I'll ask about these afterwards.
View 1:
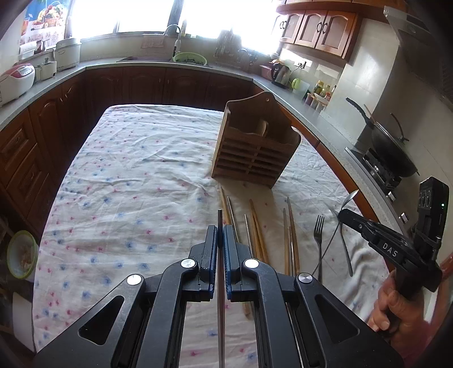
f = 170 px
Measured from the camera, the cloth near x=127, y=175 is 30.3cm away.
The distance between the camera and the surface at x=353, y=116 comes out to 73.0cm.
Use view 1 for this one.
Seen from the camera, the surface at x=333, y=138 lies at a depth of 67.4cm.
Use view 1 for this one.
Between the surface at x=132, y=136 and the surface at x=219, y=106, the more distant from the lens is the surface at x=219, y=106.
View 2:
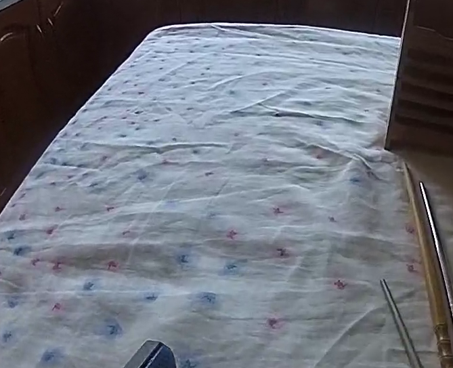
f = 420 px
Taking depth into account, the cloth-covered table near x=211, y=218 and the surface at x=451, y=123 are 21.6cm apart.
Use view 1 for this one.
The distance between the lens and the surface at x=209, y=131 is 48.9cm.
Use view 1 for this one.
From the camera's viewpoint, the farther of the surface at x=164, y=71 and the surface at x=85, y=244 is the surface at x=164, y=71.
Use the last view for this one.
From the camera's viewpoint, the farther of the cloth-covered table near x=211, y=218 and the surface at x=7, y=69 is the surface at x=7, y=69.
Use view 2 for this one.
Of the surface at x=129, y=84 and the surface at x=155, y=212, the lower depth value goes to the surface at x=155, y=212.
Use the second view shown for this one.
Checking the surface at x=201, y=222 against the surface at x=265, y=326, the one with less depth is the surface at x=265, y=326.
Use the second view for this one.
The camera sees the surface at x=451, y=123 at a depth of 31.8cm.
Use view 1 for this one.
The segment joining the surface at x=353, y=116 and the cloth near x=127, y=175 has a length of 111.6cm.
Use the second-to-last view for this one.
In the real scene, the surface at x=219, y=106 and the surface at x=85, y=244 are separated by 144.7cm, point to point.
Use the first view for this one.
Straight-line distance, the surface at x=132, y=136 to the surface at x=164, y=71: 104.2cm.
